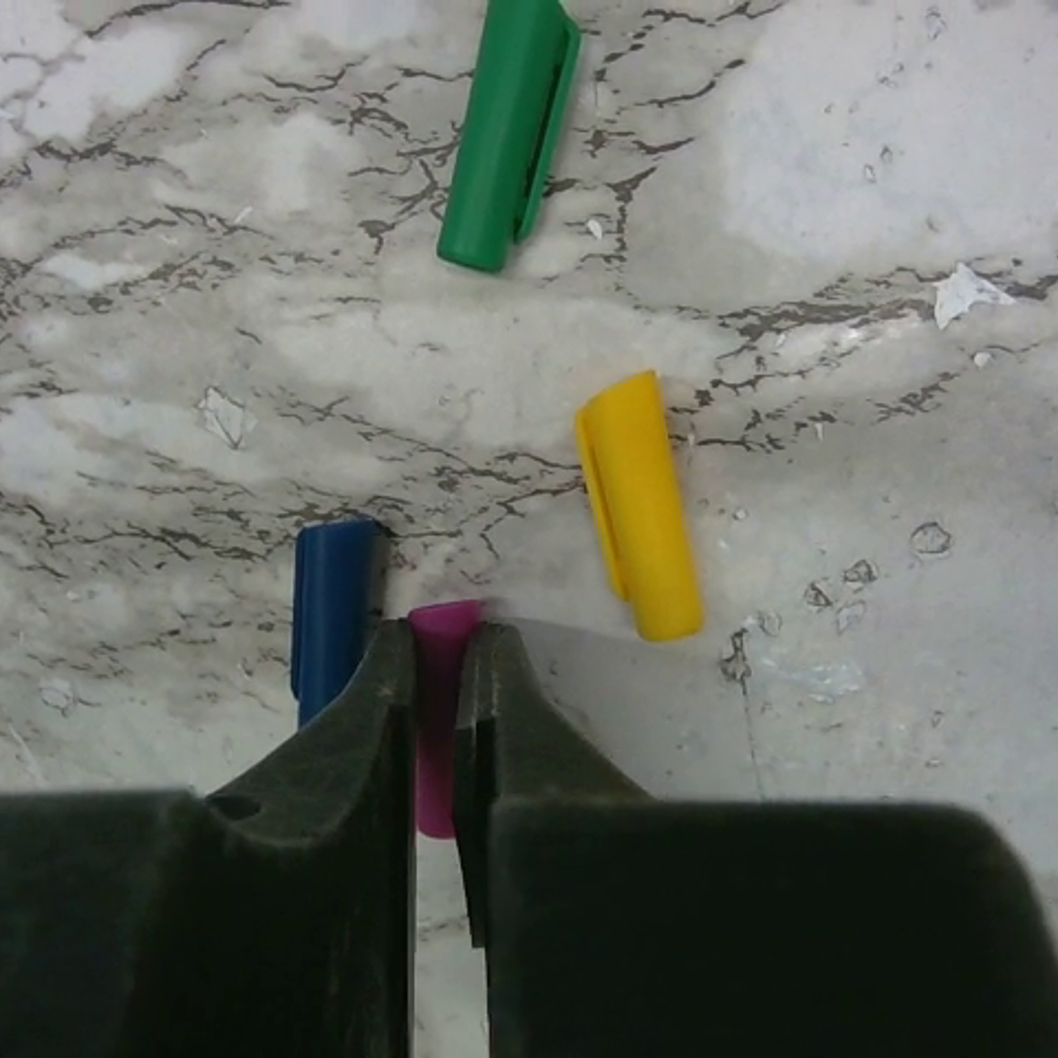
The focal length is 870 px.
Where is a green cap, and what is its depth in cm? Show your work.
Position in the image: (510, 131)
Endpoints: (464, 124), (559, 144)
Apparent span = √((559 − 464)² + (144 − 124)²) = 97 px
Actual span ≈ 1.5 cm
Distance = focal length × actual span / apparent span = 870 × 1.5 / 97 = 13.5 cm
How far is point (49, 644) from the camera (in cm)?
17.2
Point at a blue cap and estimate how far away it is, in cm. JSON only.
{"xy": [336, 607], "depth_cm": 14.7}
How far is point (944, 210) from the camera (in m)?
0.128
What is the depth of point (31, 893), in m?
0.032
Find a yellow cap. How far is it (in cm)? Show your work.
Position in the image: (635, 503)
Endpoints: (612, 387), (664, 639)
Apparent span = √((664 − 612)² + (639 − 387)²) = 257 px
Actual span ≈ 4.0 cm
Distance = focal length × actual span / apparent span = 870 × 4.0 / 257 = 13.5 cm
